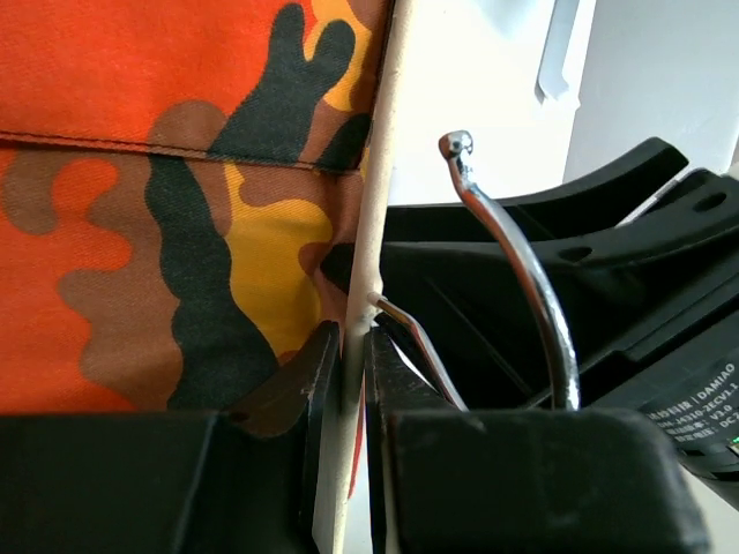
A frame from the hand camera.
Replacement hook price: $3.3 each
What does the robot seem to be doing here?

It seems to be hanging a patterned fabric item on a metal hook or taking it off.

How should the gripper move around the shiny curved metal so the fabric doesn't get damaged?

Move slowly and keep the fabric from snagging on the metal tips.

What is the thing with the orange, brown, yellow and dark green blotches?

Camouflage-patterned fabric

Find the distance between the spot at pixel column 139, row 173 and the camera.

106 millimeters

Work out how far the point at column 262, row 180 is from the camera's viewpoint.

125 millimeters

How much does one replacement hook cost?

One replacement hook costs $3.3.

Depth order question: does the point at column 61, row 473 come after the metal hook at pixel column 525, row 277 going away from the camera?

no

